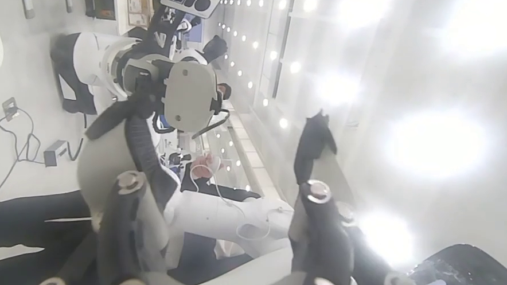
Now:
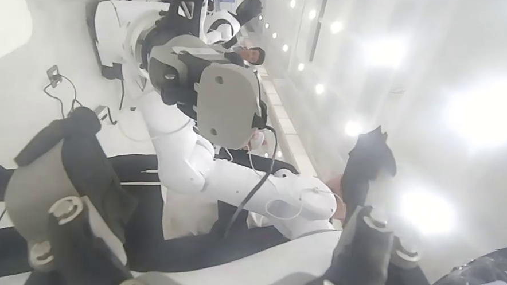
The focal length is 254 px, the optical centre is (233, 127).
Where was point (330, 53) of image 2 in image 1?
[291, 89]
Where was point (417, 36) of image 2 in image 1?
[364, 76]
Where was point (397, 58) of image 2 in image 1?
[349, 94]
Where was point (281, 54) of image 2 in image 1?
[247, 90]
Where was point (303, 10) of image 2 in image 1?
[265, 51]
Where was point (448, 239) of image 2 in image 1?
[410, 264]
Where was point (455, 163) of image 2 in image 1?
[408, 189]
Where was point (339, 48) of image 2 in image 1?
[299, 85]
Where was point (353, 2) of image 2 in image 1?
[308, 45]
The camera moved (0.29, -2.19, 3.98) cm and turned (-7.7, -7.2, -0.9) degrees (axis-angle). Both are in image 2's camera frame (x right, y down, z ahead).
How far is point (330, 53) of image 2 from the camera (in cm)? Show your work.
In image 1: (291, 89)
Lens distortion: small
Without the rotation = (291, 89) rotated by (7.7, 7.2, 0.9) degrees = (329, 52)
Shift in x = 329 - 330 = -1 px, too small to triangulate
Estimated depth ≈ 555.3 cm
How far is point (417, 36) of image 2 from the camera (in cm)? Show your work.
In image 1: (364, 76)
Lens distortion: small
Without the rotation = (364, 76) rotated by (7.7, 7.2, 0.9) degrees = (415, 36)
Shift in x = 415 - 417 = -2 px, too small to triangulate
Estimated depth ≈ 403.9 cm
